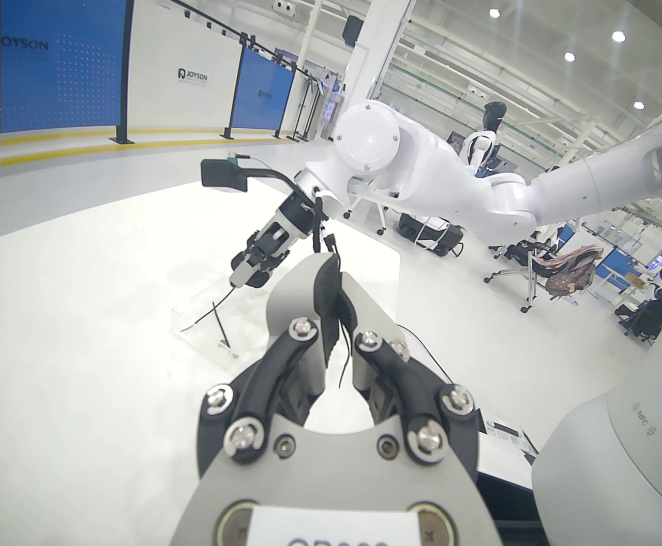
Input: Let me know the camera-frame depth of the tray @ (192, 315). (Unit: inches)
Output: Depth: 13.4 in.
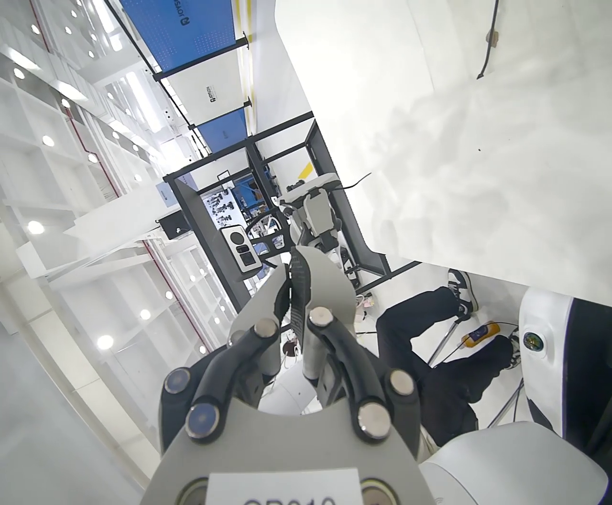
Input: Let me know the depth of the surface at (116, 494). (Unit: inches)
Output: Depth: 67.5 in.
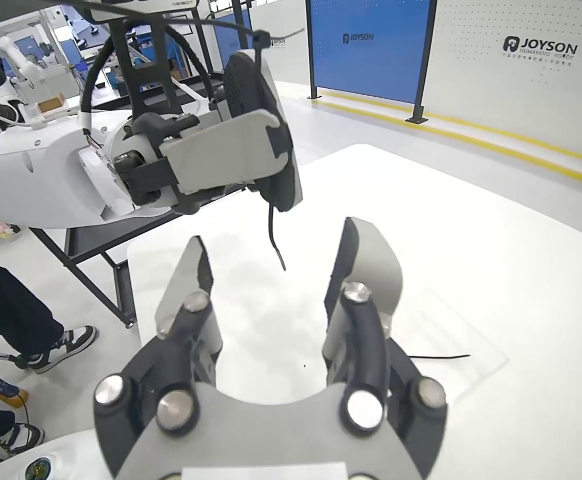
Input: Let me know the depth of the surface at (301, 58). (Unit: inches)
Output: Depth: 126.6 in.
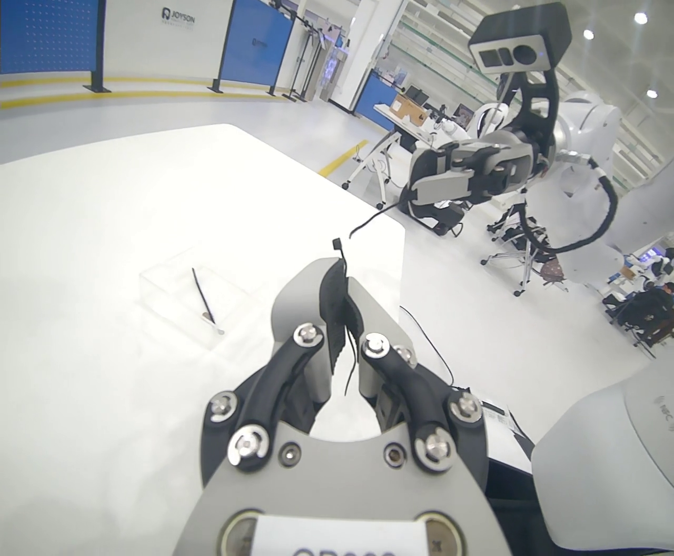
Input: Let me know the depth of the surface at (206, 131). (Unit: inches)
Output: Depth: 23.4 in.
